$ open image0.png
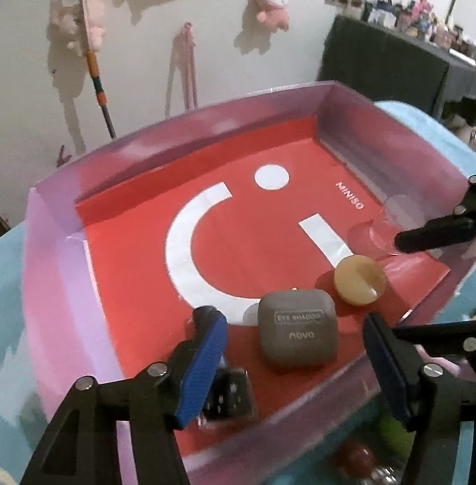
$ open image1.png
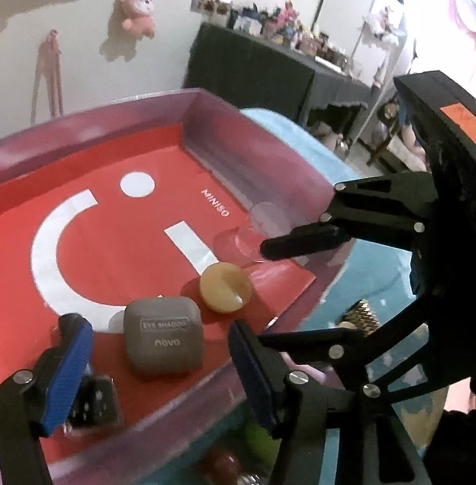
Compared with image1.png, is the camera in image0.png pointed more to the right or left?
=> Left.
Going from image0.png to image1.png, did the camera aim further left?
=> No.
